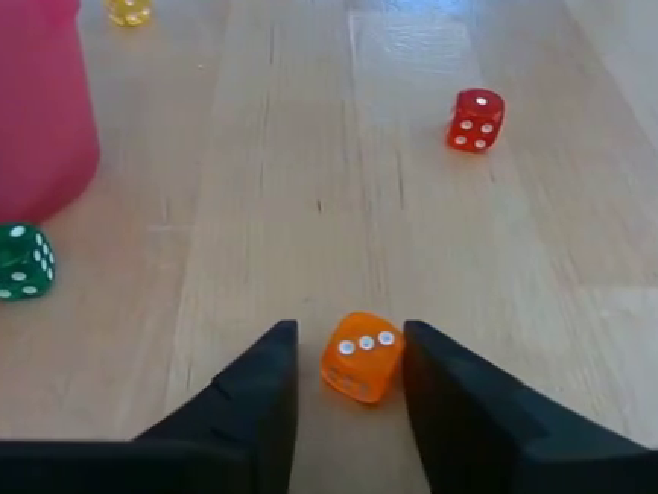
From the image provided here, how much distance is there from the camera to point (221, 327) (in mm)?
113

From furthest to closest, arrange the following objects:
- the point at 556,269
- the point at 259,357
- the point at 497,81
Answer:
the point at 497,81 → the point at 556,269 → the point at 259,357

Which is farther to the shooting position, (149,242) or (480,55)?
(480,55)

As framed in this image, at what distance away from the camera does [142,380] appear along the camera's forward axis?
104 mm

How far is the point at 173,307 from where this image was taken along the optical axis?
11.6 centimetres

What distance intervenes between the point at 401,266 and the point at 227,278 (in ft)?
0.144

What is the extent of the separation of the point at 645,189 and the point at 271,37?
0.445 feet

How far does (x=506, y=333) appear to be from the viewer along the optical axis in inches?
4.55

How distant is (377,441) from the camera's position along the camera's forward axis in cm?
10.0

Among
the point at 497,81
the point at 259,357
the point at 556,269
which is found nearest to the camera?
the point at 259,357

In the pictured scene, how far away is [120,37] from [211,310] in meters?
0.128

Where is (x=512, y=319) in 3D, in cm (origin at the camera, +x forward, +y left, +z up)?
(11.8, -4.3, -1.7)

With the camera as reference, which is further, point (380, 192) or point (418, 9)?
point (418, 9)

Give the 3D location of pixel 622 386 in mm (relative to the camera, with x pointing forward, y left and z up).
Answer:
(109, -63, -30)

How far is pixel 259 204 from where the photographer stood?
13.7cm

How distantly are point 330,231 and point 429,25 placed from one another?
112 millimetres

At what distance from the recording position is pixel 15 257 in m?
0.107

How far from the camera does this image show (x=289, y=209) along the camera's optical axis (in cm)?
13.6

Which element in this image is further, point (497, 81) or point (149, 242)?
point (497, 81)

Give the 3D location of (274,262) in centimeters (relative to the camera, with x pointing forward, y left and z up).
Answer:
(12.5, 1.4, -0.4)

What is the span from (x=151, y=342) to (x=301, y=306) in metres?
0.036

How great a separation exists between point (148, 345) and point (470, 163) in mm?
104

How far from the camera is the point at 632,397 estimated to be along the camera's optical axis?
0.353 ft
